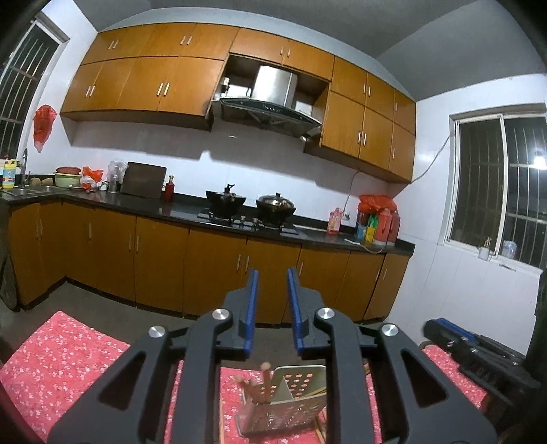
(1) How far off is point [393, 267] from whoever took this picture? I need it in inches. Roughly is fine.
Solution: About 66 inches.
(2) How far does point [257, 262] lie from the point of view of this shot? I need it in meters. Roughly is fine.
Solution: About 1.40 meters.
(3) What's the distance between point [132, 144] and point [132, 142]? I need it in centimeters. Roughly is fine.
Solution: About 3 centimeters.
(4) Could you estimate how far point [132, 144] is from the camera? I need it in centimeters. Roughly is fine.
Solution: About 157 centimeters.
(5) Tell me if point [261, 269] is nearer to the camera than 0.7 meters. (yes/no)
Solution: No.
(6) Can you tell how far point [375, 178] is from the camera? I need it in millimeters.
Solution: About 2151 millimeters.
